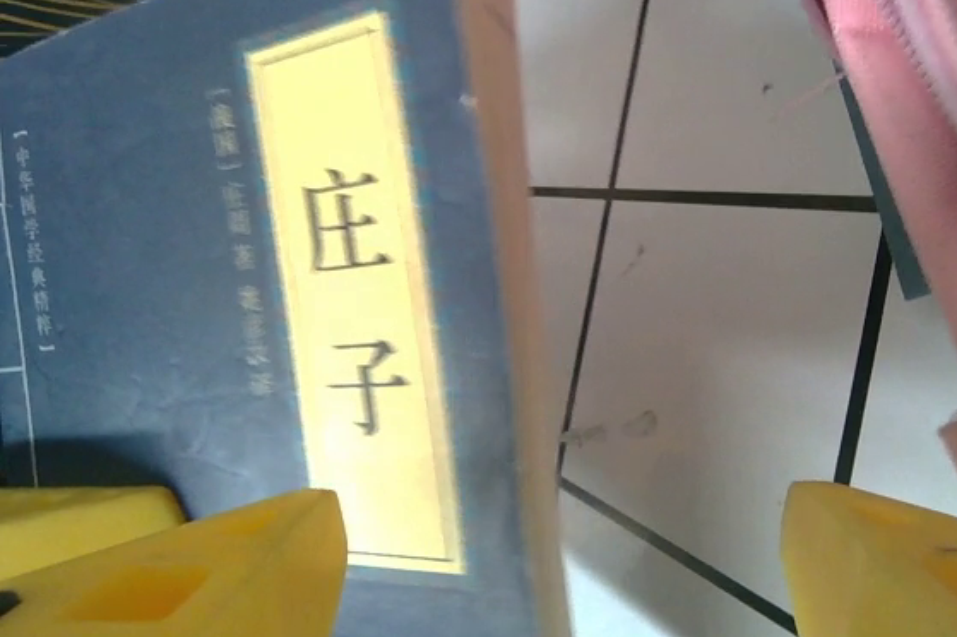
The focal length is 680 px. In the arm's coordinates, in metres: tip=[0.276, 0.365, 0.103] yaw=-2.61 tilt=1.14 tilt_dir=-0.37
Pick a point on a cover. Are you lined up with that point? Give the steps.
Cover: at (257, 315)
Going straight down, the gripper lands at: (898, 509)
Gap right in the image ~ -0.042 m
Gap up in the image ~ 0.034 m
Image right, in the arm's axes = (cos(yaw), sin(yaw)) = (cos(-2.61), sin(-2.61)) = (-0.862, -0.507)
Image up, in the arm's axes = (-sin(yaw), cos(yaw)) = (0.507, -0.862)
Move = gap right * image right + gap up * image up = -0.042 * (-0.862, -0.507) + 0.034 * (0.507, -0.862) = (0.053, -0.008) m
Target = tip + move = (0.276, 0.365) + (0.053, -0.008) = (0.329, 0.357) m
Length of the move = sqrt(0.053**2 + (-0.008)**2) = 0.054 m
Lined up (within 0.02 m)? 0.054 >= 0.02, so no
